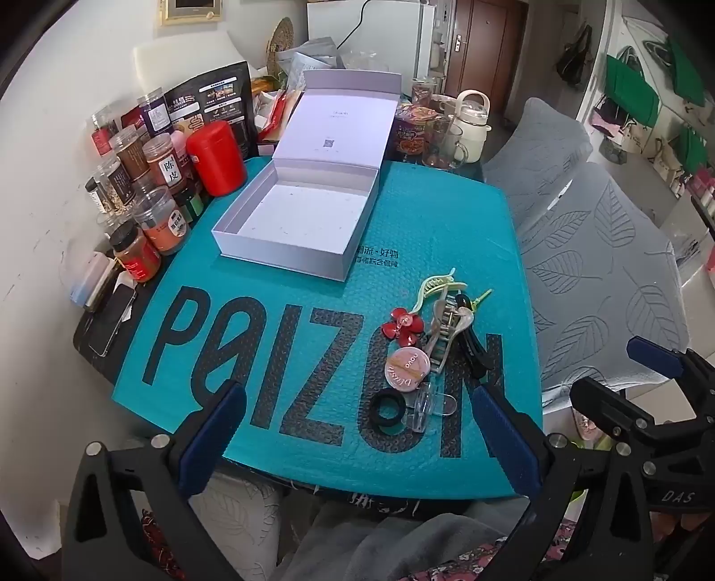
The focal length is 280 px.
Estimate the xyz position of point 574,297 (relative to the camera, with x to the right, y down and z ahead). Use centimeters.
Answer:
(39.9, -0.9, 38.4)

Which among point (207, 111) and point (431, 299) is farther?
point (207, 111)

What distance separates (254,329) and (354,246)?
0.188m

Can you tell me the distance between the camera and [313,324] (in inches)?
14.19

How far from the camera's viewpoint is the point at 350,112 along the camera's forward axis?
47.4 centimetres

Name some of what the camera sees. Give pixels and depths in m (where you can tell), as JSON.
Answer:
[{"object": "cream kettle", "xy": [472, 120], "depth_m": 0.495}, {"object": "open white box", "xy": [294, 218], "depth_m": 0.464}, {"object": "grey leaf-patterned seat", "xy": [603, 268]}, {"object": "teal bubble mailer", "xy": [424, 224], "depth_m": 0.459}, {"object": "phone", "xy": [109, 322]}, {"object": "red canister", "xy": [216, 159], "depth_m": 0.443}]

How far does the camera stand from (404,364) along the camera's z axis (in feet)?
1.035

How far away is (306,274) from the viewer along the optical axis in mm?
403

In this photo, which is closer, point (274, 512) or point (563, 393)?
point (563, 393)

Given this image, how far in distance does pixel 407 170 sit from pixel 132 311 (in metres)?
0.611

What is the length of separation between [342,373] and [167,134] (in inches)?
20.10

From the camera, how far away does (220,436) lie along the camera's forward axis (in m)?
0.083

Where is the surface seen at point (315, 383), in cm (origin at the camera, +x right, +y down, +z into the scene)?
(-4.9, 9.8, 31.9)

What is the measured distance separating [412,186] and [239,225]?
0.342 meters

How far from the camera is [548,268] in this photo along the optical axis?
45.5 cm

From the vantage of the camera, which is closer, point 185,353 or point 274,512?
point 185,353

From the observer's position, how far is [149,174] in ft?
1.203

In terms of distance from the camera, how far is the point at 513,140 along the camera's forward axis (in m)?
0.752
